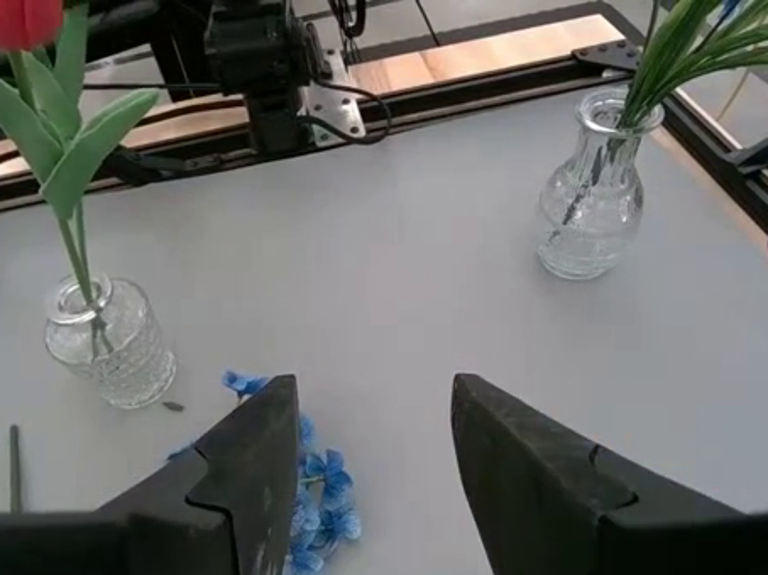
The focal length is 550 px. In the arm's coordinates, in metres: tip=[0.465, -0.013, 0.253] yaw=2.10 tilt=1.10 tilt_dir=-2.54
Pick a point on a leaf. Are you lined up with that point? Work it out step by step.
Leaf: pixel (104, 132)
Where the gripper would land if lowered vertically: below the picture
Error right in the picture ≈ -0.099 m
Error up in the picture ≈ 0.139 m
Picture right, in the arm's axes = (cos(yaw), sin(yaw)) = (cos(2.10), sin(2.10)) = (-0.505, 0.863)
Picture up, in the arm's axes = (-sin(yaw), cos(yaw)) = (-0.863, -0.505)
Move = error right × picture right + error up × picture up = -0.099 × (-0.505, 0.863) + 0.139 × (-0.863, -0.505) = (-0.070, -0.156) m
New position = tip + move = (0.465, -0.013) + (-0.070, -0.156) = (0.395, -0.169) m
Length of the move = √((-0.070)² + (-0.156)²) = 0.171 m
Lined up (within 0.02 m)? 0.171 ≥ 0.02, so no
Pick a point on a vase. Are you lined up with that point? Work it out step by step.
Vase: pixel (592, 193)
Where the gripper would land if lowered vertically: below the picture
Error right in the picture ≈ 0.154 m
Error up in the picture ≈ 0.252 m
Picture right, in the arm's axes = (cos(yaw), sin(yaw)) = (cos(2.10), sin(2.10)) = (-0.505, 0.863)
Picture up, in the arm's axes = (-sin(yaw), cos(yaw)) = (-0.863, -0.505)
Move = error right × picture right + error up × picture up = 0.154 × (-0.505, 0.863) + 0.252 × (-0.863, -0.505) = (-0.295, 0.006) m
New position = tip + move = (0.465, -0.013) + (-0.295, 0.006) = (0.170, -0.007) m
Length of the move = √((-0.295)² + 0.006²) = 0.295 m
Lined up (within 0.02 m)? 0.295 ≥ 0.02, so no
